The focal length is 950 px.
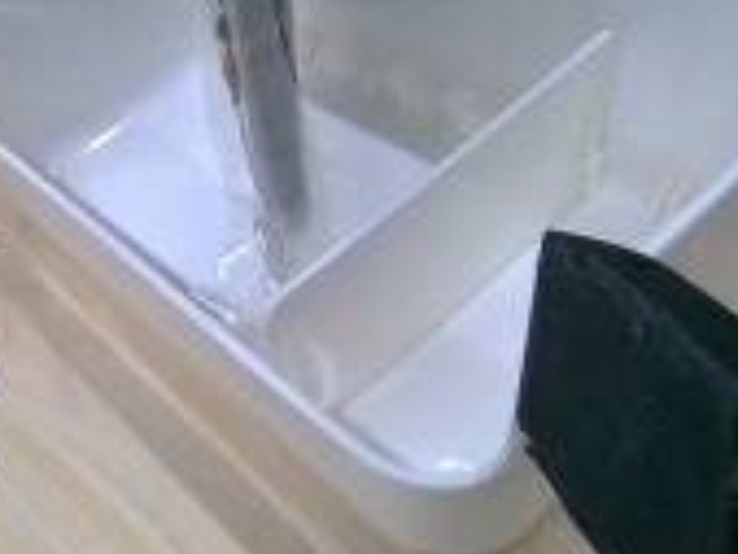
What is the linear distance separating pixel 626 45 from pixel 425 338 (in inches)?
3.71

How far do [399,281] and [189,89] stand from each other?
16.0 cm

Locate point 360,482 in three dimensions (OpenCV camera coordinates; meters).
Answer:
(-0.003, 0.045, 0.214)

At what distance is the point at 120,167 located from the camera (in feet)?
1.110

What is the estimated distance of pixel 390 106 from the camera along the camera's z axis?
338 millimetres

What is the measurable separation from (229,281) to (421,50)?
4.01 inches

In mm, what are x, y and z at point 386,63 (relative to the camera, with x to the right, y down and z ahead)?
(5, -75, 339)

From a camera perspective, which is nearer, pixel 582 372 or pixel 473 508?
pixel 582 372

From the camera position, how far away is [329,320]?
0.229 metres

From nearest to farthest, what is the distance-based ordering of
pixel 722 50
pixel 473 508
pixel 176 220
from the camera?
pixel 473 508, pixel 722 50, pixel 176 220

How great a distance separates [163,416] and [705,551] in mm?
208

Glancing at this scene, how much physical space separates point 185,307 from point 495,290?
0.098 meters

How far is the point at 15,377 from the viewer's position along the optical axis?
11.07 inches

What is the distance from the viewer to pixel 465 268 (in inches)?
10.56

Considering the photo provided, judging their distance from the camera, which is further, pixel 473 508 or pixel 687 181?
pixel 687 181

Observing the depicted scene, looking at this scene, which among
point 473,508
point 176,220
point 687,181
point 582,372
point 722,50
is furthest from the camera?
point 176,220

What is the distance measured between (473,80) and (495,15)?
2.6cm

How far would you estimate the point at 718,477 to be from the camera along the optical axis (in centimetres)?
7.7

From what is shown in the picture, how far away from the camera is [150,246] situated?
313mm

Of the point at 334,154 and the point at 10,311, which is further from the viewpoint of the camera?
the point at 334,154

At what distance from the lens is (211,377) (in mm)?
273

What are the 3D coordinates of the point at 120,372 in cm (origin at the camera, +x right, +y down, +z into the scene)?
(-7.5, 2.9, 27.9)

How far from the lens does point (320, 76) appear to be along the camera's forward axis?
0.356 meters
